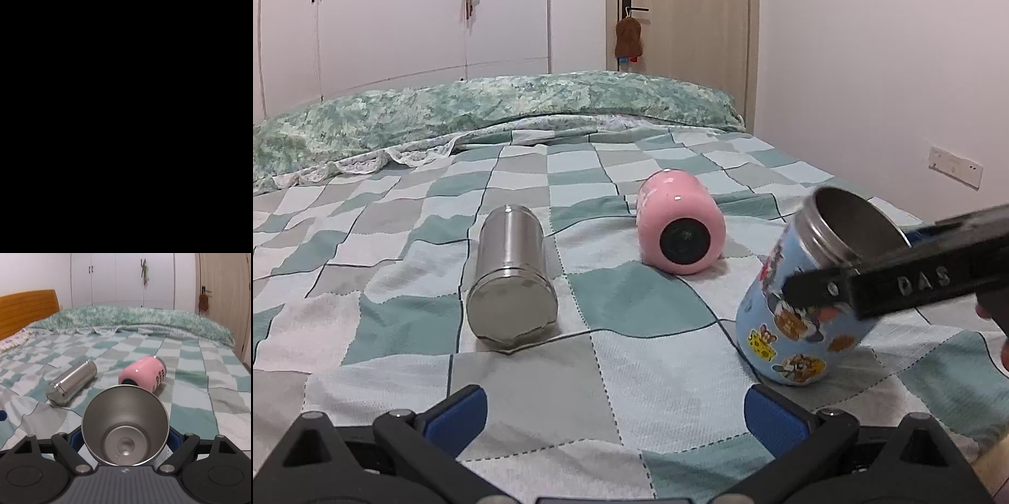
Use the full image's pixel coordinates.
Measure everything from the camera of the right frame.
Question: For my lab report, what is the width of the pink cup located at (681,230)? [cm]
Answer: Approximately 8.2cm.

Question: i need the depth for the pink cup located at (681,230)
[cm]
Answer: Around 35.8cm.

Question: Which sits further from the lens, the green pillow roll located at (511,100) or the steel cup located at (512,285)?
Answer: It would be the green pillow roll.

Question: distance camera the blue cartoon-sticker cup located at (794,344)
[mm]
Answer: Roughly 219mm from the viewpoint.

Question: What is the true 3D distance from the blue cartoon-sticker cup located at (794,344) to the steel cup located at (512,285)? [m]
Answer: Somewhere around 0.183m.

